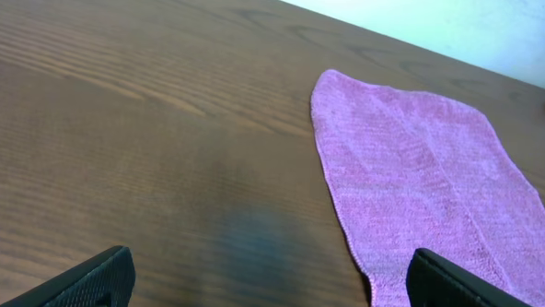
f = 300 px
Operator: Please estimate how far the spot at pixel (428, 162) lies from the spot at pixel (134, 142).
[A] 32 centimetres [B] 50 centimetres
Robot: A
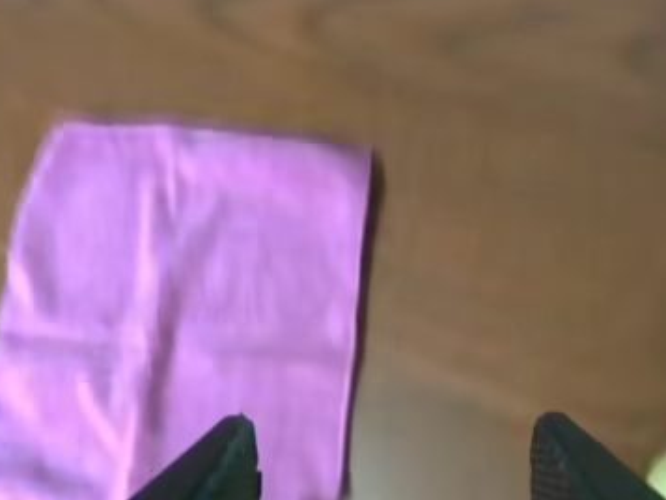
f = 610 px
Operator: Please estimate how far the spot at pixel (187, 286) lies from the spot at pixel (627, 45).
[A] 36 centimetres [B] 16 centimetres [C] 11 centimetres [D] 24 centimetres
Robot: A
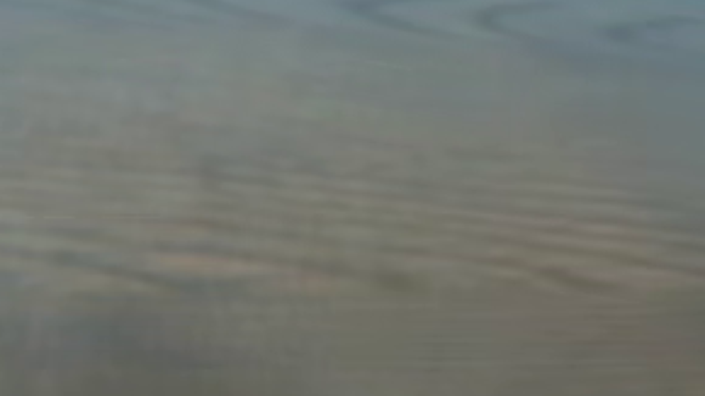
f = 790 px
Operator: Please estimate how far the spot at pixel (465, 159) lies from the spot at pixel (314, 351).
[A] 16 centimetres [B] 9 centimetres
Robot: A
